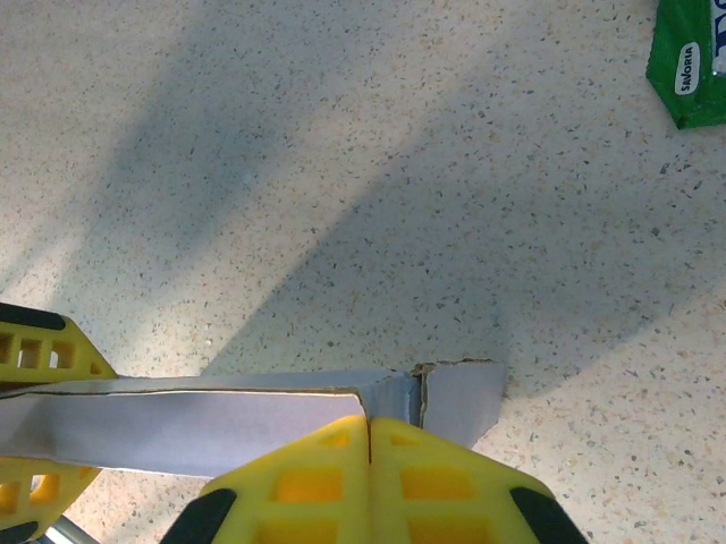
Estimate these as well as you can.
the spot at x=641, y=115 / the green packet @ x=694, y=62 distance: 3 cm
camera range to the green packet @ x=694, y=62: 21 cm
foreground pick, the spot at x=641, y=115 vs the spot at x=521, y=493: the spot at x=521, y=493
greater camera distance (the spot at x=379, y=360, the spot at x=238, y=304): the spot at x=238, y=304
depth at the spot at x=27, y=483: 15 cm
